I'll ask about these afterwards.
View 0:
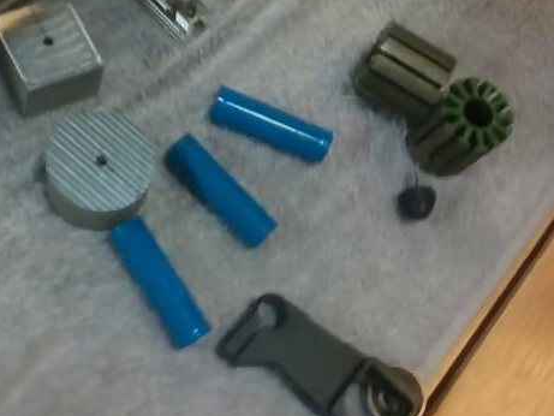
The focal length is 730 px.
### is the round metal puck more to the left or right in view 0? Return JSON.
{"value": "left"}

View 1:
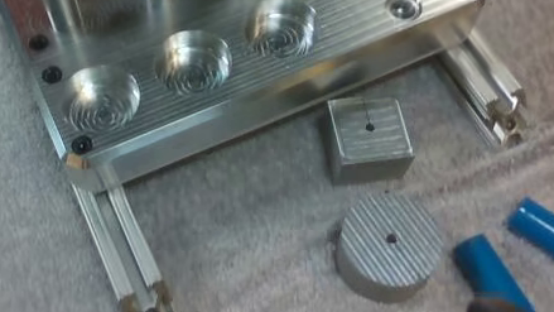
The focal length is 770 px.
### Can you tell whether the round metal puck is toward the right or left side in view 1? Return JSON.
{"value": "right"}

